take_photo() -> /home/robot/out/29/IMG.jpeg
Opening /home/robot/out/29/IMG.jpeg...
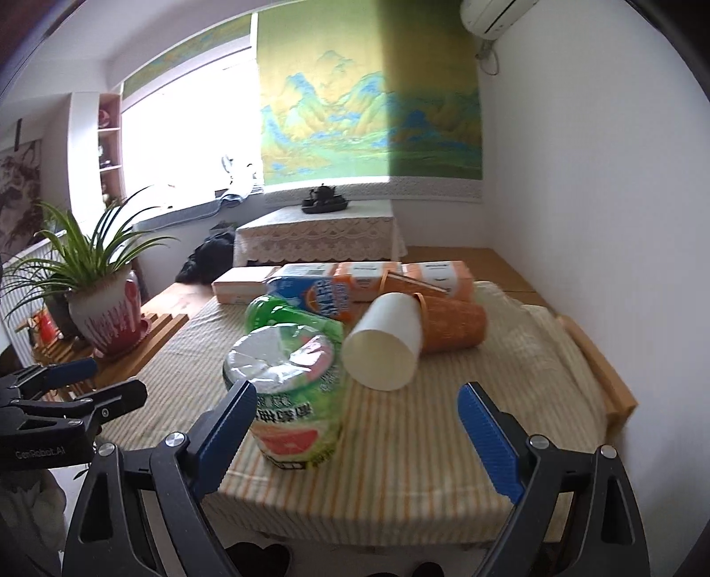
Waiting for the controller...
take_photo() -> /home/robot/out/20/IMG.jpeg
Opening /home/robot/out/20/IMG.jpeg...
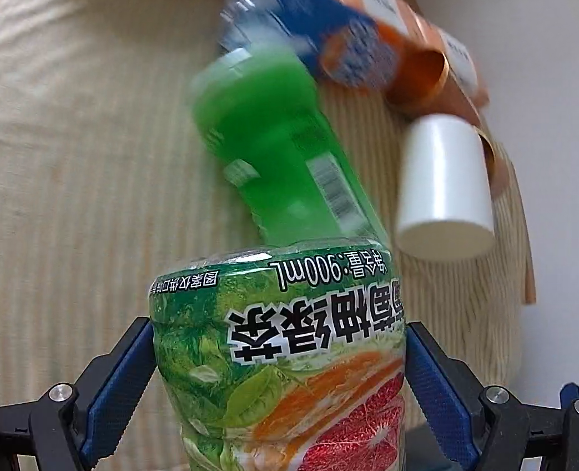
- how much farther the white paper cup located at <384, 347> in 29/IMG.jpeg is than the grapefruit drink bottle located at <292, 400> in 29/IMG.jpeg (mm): 93
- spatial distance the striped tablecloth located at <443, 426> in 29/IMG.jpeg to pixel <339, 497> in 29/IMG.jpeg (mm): 113
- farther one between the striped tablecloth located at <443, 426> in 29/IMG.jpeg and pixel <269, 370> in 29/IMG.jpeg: striped tablecloth located at <443, 426> in 29/IMG.jpeg
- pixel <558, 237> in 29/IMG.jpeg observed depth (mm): 889
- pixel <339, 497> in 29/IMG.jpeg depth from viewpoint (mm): 171
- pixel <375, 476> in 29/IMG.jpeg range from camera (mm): 187
